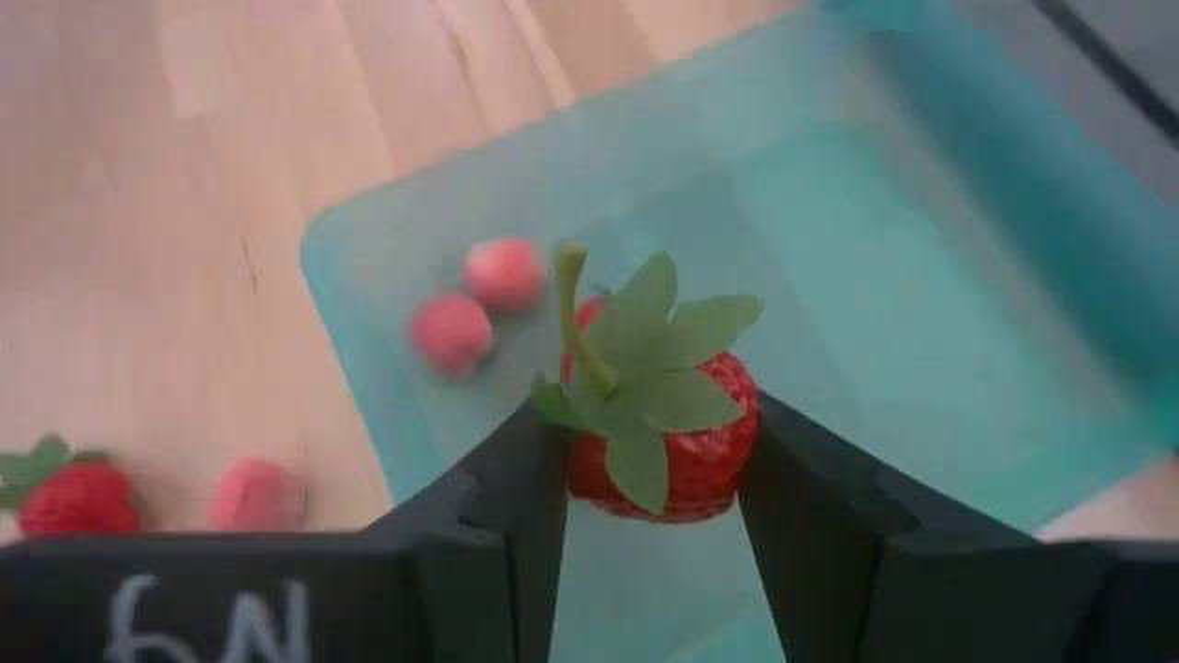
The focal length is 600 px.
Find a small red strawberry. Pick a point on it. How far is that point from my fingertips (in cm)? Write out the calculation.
Where the fingertips would meet: at (646, 432), depth ≈ 10.9 cm
Small red strawberry: at (656, 398), depth ≈ 8.9 cm
Forward = object depth − fingertip depth = 8.9 − 10.9 = -2.0 cm
Right of the fingertips ≈ 0.0 cm
Down from the fingertips ≈ -0.8 cm
Straight-line distance = √(forward² + right² + down²) = √((-2.0)² + 0.0² + (-0.8)²) = 2.2 cm
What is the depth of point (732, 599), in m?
0.21
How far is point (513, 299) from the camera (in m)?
0.23
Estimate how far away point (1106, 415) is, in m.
0.24
